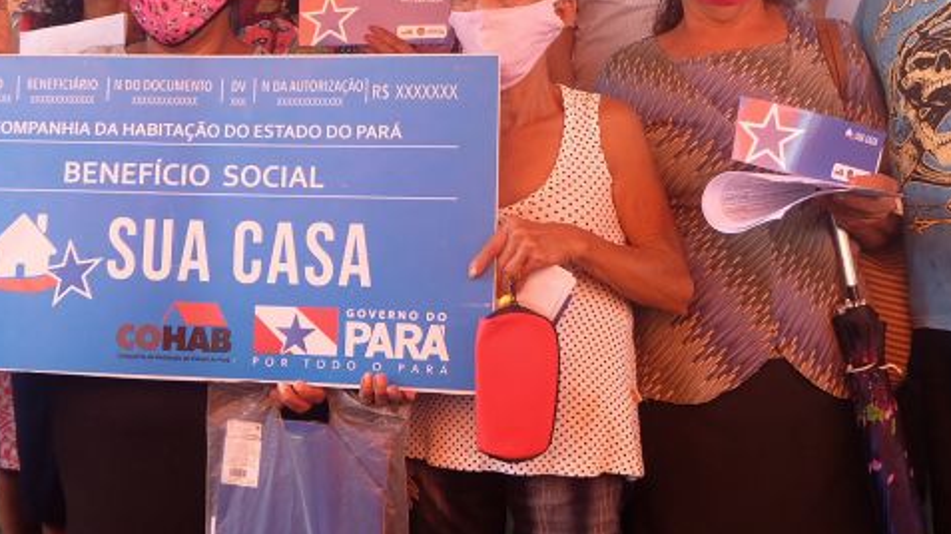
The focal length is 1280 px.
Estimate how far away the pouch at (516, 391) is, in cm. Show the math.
Edge pixels: (514, 299), (511, 462)
True span ≈ 20.8 cm
Span in the image = √((514 - 511)² + (462 - 299)²) = 163 px
Distance from the camera = focal length · true span / span in the image = 1280 · 20.8 / 163 = 163.3 cm
